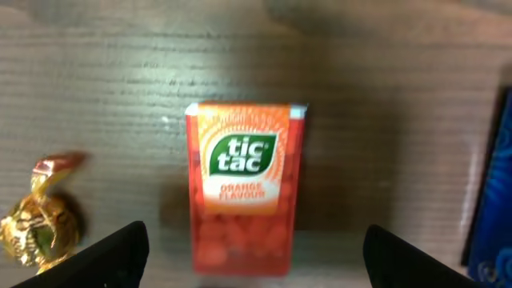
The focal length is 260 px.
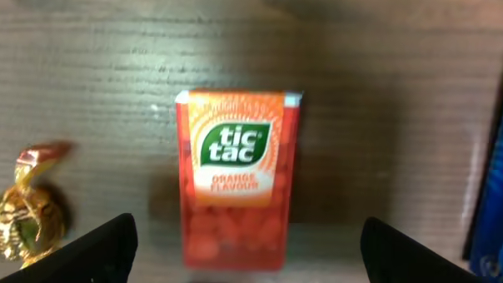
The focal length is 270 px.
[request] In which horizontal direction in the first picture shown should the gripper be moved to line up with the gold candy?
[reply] Left
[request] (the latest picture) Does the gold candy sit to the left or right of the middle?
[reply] Left
